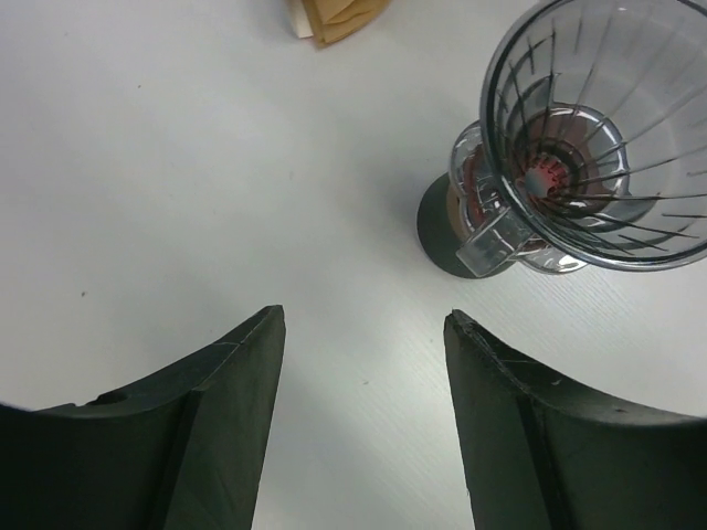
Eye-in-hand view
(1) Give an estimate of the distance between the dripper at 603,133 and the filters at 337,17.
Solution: It's about 9.8 inches.
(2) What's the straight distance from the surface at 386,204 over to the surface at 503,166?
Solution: About 8.3 inches, straight-line.
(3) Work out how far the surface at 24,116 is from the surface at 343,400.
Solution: approx 14.1 inches
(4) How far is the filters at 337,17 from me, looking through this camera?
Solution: Estimated at 13.9 inches.
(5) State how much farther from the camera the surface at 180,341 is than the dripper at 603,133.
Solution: It's 5.8 inches farther away.
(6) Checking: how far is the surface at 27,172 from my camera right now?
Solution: The surface at 27,172 sits about 14.0 inches away.
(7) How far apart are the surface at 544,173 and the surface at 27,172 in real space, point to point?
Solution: 15.7 inches
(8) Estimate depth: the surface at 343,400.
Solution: 13.5 inches from the camera.
